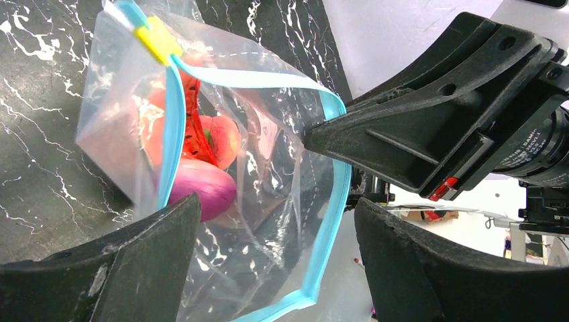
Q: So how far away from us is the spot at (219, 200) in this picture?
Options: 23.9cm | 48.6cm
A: 23.9cm
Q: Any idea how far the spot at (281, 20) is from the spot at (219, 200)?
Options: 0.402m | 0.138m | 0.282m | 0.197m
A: 0.402m
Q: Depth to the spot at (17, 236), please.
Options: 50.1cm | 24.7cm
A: 24.7cm
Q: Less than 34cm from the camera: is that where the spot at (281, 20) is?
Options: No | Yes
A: No
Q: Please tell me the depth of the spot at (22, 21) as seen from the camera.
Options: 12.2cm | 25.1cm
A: 25.1cm
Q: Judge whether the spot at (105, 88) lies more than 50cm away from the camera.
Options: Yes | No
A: No
